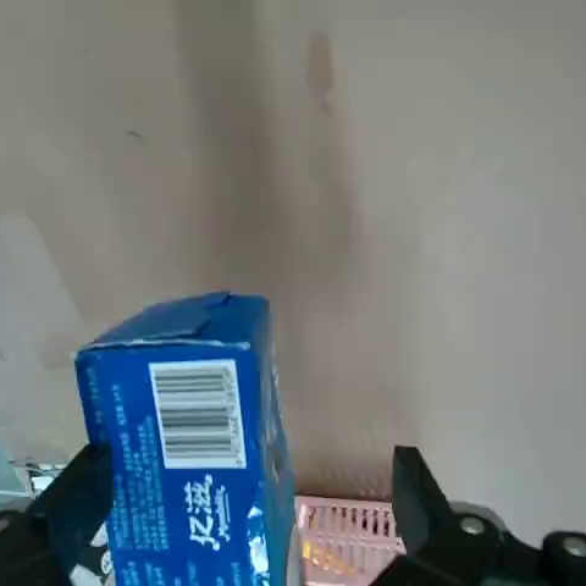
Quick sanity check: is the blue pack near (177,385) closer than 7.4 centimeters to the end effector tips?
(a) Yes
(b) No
a
